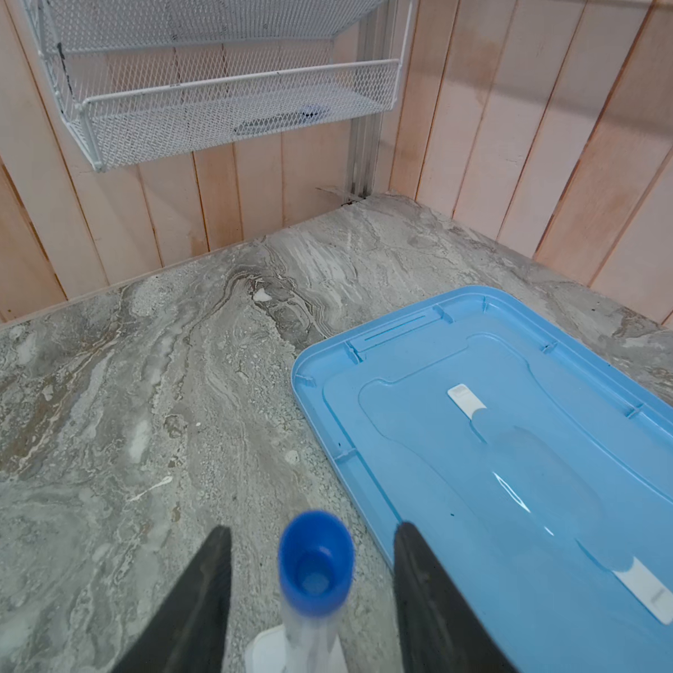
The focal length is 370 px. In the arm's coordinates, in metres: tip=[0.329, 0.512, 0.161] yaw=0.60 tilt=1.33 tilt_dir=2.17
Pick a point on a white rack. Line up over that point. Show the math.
White rack: at (189, 96)
Going straight down, the gripper lands at: (307, 543)
Error right in the image ≈ -0.093 m
Error up in the image ≈ 0.303 m
Image right, in the arm's axes = (cos(yaw), sin(yaw)) = (cos(0.60), sin(0.60)) = (0.825, 0.565)
Image up, in the arm's axes = (-sin(yaw), cos(yaw)) = (-0.565, 0.825)
Move = error right · image right + error up · image up = -0.093 · (0.825, 0.565) + 0.303 · (-0.565, 0.825) = (-0.248, 0.197) m
Target = tip + move = (0.329, 0.512) + (-0.248, 0.197) = (0.081, 0.709) m
Distance to move = √((-0.248)² + 0.197²) = 0.317 m
Already lined up (within 0.02 m)? 0.317 ≥ 0.02, so no
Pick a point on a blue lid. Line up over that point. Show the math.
Blue lid: at (627, 552)
Going straight down, the gripper lands at: (307, 543)
Error right in the image ≈ 0.191 m
Error up in the image ≈ 0.049 m, ignoring height (the point only appears below the landing spot because of the viewpoint)
Image right, in the arm's axes = (cos(yaw), sin(yaw)) = (cos(0.60), sin(0.60)) = (0.825, 0.565)
Image up, in the arm's axes = (-sin(yaw), cos(yaw)) = (-0.565, 0.825)
Move = error right · image right + error up · image up = 0.191 · (0.825, 0.565) + 0.049 · (-0.565, 0.825) = (0.130, 0.148) m
Target = tip + move = (0.329, 0.512) + (0.130, 0.148) = (0.459, 0.660) m
Distance to move = √(0.130² + 0.148²) = 0.197 m
Already lined up (within 0.02 m)? 0.197 ≥ 0.02, so no
